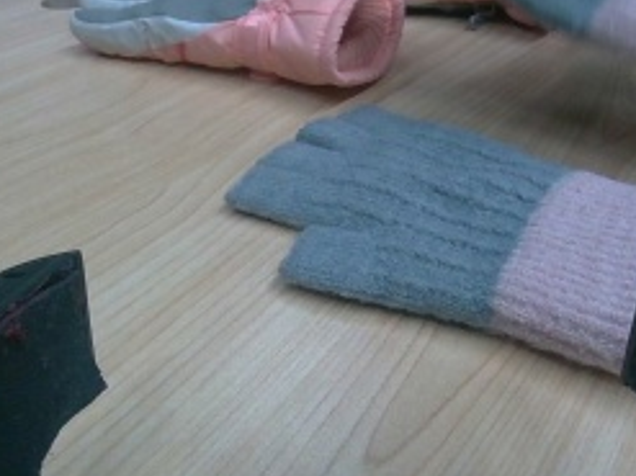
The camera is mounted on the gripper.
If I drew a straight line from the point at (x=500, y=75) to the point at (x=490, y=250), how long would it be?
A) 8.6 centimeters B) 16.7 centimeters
B
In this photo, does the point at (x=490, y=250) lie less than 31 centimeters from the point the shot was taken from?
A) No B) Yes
B
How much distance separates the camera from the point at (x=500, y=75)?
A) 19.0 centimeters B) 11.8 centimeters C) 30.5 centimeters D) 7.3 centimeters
C
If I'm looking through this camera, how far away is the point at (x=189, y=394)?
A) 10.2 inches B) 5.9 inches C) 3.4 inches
B
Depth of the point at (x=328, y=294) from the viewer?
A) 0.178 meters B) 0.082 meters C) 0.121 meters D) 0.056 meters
A
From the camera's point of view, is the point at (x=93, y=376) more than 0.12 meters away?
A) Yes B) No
B
